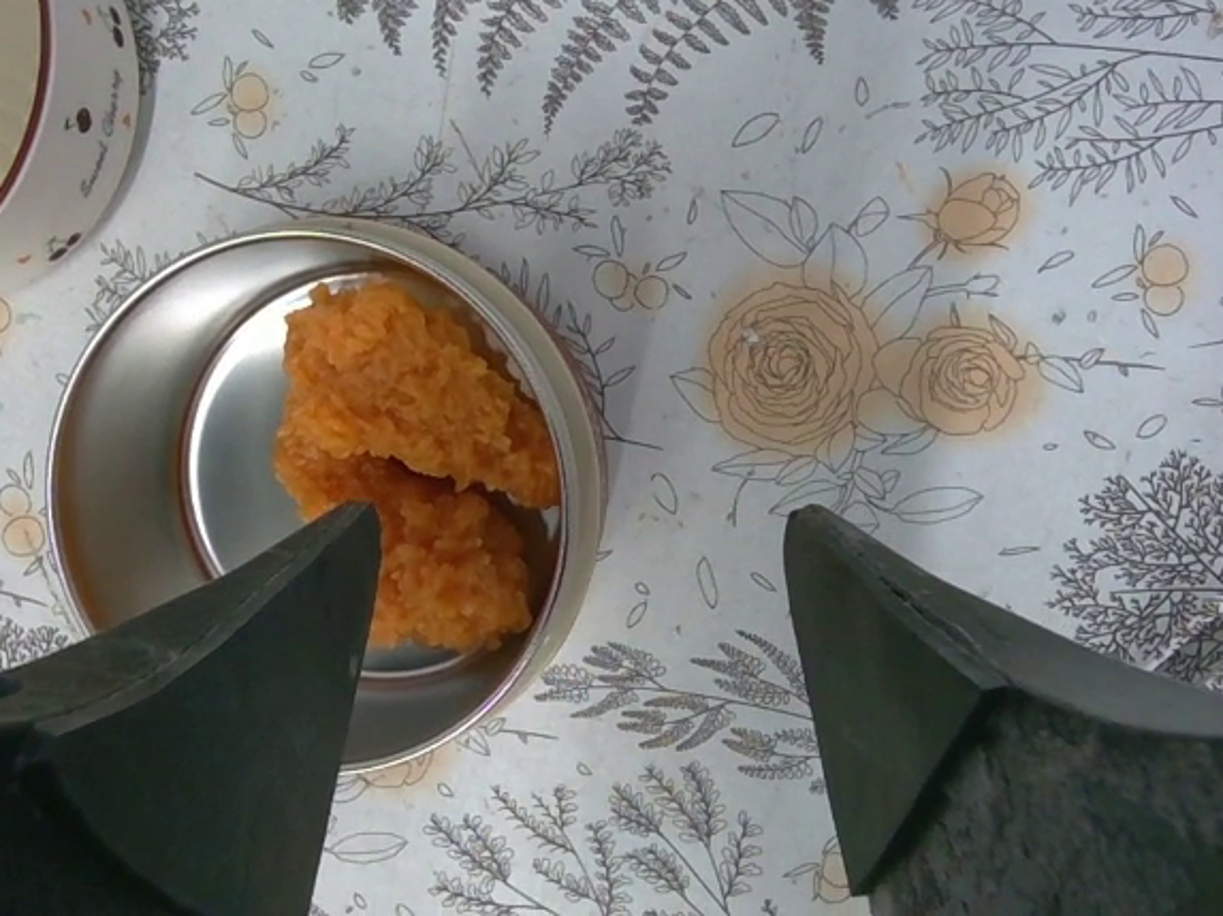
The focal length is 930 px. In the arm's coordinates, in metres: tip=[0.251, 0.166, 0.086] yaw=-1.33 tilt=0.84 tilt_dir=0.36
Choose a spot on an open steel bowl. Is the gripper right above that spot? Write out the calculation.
Open steel bowl: pixel (109, 511)
Spot straight below the gripper: (605, 497)
Error right in the image ≈ -0.110 m
Error up in the image ≈ -0.005 m
Image right, in the arm's axes = (cos(yaw), sin(yaw)) = (cos(-1.33), sin(-1.33)) = (0.238, -0.971)
Image up, in the arm's axes = (-sin(yaw), cos(yaw)) = (0.971, 0.238)
Move = error right · image right + error up · image up = -0.110 · (0.238, -0.971) + (-0.005) · (0.971, 0.238) = (-0.031, 0.106) m
Goal = tip + move = (0.251, 0.166) + (-0.031, 0.106) = (0.220, 0.272) m
Length of the move = √((-0.031)² + 0.106²) = 0.110 m
Lined up (within 0.02 m)? 0.110 ≥ 0.02, so no
